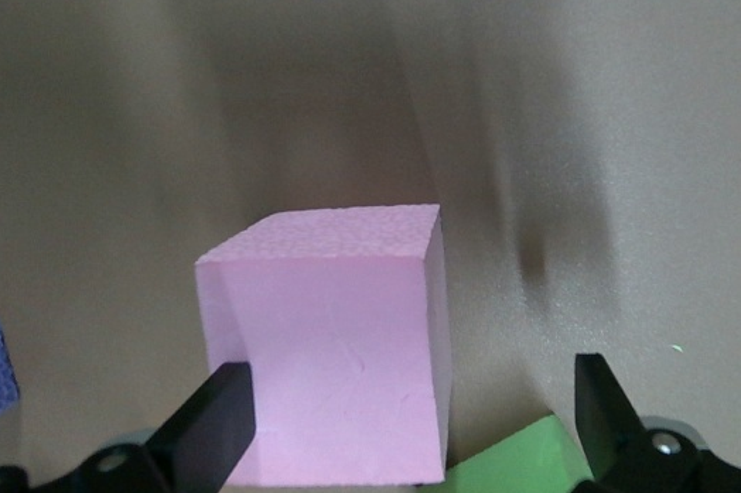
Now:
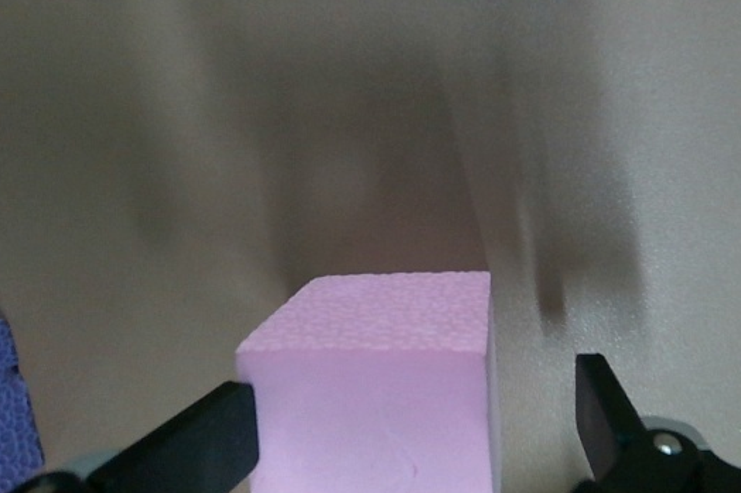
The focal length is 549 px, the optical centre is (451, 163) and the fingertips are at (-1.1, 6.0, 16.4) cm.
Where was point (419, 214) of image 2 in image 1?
[376, 160]
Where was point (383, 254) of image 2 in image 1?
[341, 195]
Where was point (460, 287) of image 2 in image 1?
[409, 215]
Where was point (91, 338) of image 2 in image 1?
[63, 278]
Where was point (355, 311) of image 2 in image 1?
[309, 233]
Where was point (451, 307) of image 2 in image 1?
[399, 228]
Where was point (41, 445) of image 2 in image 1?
[16, 379]
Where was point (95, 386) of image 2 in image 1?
[69, 322]
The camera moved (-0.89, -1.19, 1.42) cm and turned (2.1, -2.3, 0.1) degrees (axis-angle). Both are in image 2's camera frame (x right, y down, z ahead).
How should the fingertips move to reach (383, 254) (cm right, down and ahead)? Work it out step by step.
In image 1: (341, 195)
Lens distortion: small
Corrected for the turn = (341, 195) rotated by (-2.1, 2.3, -0.1) degrees = (364, 215)
Shift in y = 215 - 254 = -39 px
Pixels from centre = 215 - 163 = 52 px
Depth = (focal length * move down - pixels from centre * move ahead) / shift = (549 * (-1.19) - 52 * 1.42) / (-39) = (-653.31 - 73.84) / (-39) = -727.15 / (-39) = 18.6 cm
Right of the camera = (x - centre x) * depth / focal length = (383 - 451) * 18.6 / 549 = -2.3 cm
Down from the camera = (y - centre y) * depth / focal length = (254 - 163) * 18.6 / 549 = 3.1 cm
From the fingertips = (right, down, depth) - fingertips = (-2.3, 3.1, 18.6) - (-1.1, 6.0, 16.4) = (-1.2, -2.9, 2.2) cm
Would the fingertips close on that exact spot? no
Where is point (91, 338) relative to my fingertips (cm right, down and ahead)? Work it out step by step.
In image 1: (63, 278)
Lens distortion: small
Corrected for the turn = (63, 278) rotated by (-2.1, 2.3, -0.1) degrees = (92, 296)
Shift in y = 296 - 338 = -42 px
Pixels from centre = 296 - 163 = 133 px
Depth = (focal length * move down - pixels from centre * move ahead) / shift = (549 * (-1.19) - 133 * 1.42) / (-42) = (-653.31 - 188.86) / (-42) = -842.17 / (-42) = 20.1 cm
Right of the camera ≈ -13.4 cm
Down from the camera ≈ 6.5 cm
From the fingertips = (right, down, depth) - fingertips = (-13.4, 6.5, 20.1) - (-1.1, 6.0, 16.4) = (-12.3, 0.5, 3.7) cm
Would the fingertips close on that exact spot? no
